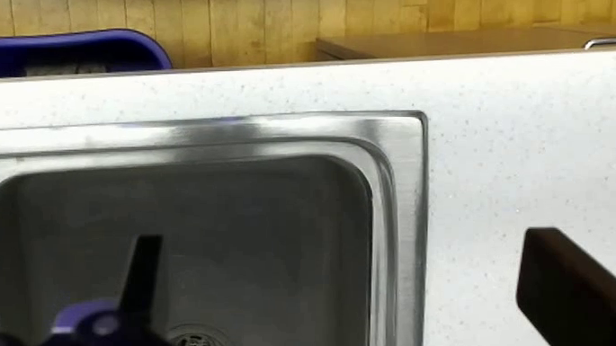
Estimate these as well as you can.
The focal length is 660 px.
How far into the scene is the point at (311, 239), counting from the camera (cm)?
Estimated at 74.3 cm.
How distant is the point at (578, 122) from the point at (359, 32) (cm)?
84.8 cm
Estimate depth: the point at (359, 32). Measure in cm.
Its depth is about 142.5 cm.
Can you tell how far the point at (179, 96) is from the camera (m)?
Approximately 0.555 m.
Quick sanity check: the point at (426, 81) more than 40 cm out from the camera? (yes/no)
Yes.
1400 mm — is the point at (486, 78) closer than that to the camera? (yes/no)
Yes.
